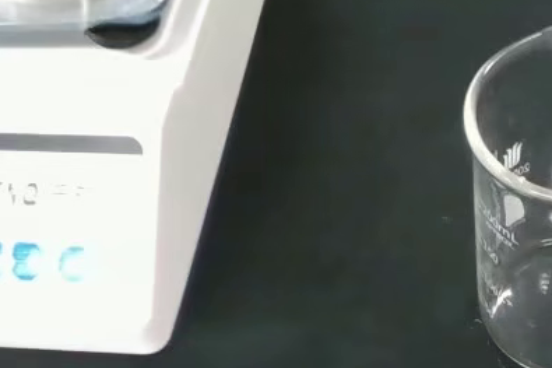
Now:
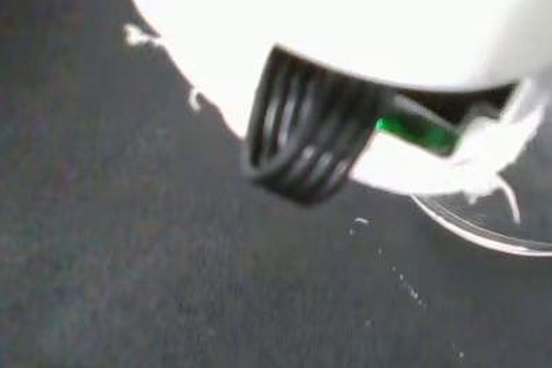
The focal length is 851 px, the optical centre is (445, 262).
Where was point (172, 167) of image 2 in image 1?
[372, 280]
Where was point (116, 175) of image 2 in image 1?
[342, 285]
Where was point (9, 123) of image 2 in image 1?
[279, 246]
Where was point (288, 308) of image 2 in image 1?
out of view
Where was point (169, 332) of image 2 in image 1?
out of view
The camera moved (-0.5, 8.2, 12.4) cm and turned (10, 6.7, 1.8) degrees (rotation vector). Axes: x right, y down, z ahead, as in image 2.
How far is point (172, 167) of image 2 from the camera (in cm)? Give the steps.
In image 1: (372, 280)
Lens distortion: small
With the camera's turn undone = (372, 280) rotated by (-10, -6.7, -1.8) degrees = (271, 436)
Parallax in y = 436 - 167 = 269 px
Pixels from centre = 436 - 262 = 174 px
Depth = (focal length * move down - pixels from centre * move ahead) / parallax = (851 * 8.2 - 174 * 12.4) / 269 = (6978.2 - 2157.6) / 269 = 4820.6 / 269 = 17.9 cm
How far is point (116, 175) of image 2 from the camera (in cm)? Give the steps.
In image 1: (342, 285)
Lens distortion: small
With the camera's turn undone = (342, 285) rotated by (-10, -6.7, -1.8) degrees = (239, 443)
Parallax in y = 443 - 175 = 268 px
Pixels from centre = 443 - 262 = 181 px
Depth = (focal length * move down - pixels from centre * move ahead) / parallax = (851 * 8.2 - 181 * 12.4) / 268 = (6978.2 - 2244.4) / 268 = 4733.8 / 268 = 17.7 cm
